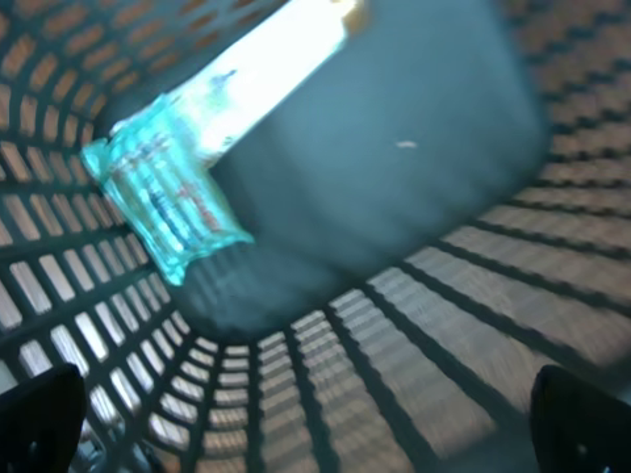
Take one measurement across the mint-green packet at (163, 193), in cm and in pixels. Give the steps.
True size ≈ 11.1 cm
Endpoints: (124, 129), (202, 256)
Size in the image = sqrt((202 - 124)^2 + (256 - 129)^2) = 149 px
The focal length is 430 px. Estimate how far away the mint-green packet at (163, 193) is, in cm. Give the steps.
Distance = focal length * true size / size in the image = 430 * 11.1 / 149 = 32.0 cm
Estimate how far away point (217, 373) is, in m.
0.305
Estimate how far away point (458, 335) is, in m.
0.230
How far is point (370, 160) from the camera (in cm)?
37.2
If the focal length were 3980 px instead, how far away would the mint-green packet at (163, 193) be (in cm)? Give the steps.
Distance = focal length * true size / size in the image = 3980 * 11.1 / 149 = 296.5 cm
